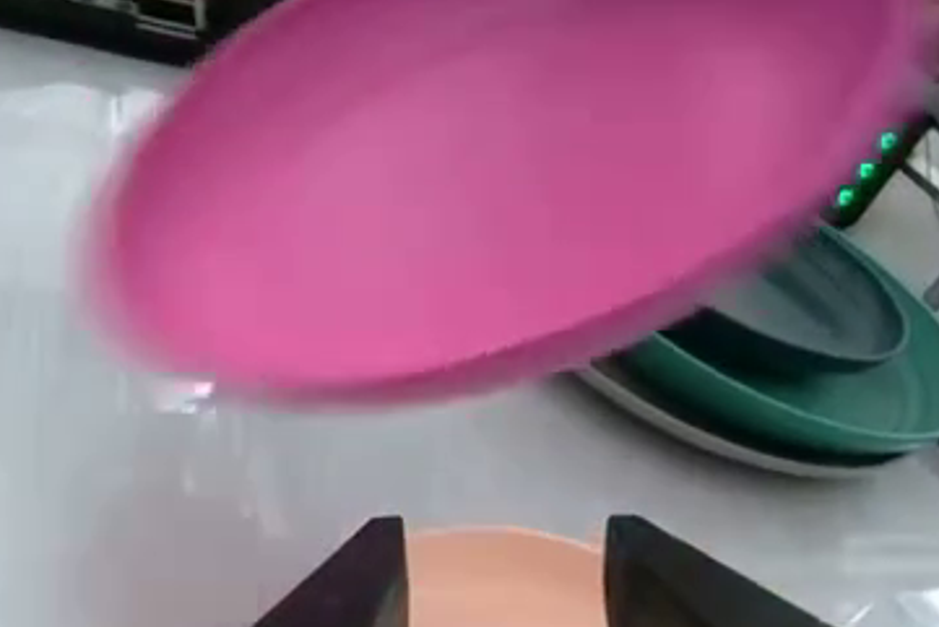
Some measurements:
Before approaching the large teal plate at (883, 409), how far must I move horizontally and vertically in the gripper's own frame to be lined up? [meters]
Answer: 0.214 to the right, 0.080 down
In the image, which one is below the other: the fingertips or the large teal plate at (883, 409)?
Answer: the fingertips
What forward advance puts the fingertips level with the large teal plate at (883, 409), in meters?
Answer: 0.289
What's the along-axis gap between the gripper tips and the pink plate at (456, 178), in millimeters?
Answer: 121
